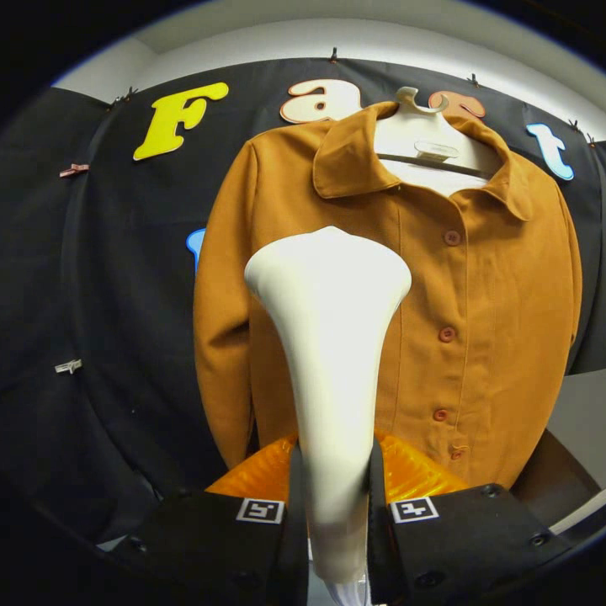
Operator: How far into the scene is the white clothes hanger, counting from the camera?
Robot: About 23.3 cm from the camera.
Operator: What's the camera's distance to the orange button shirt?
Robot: The depth is 24.6 cm.
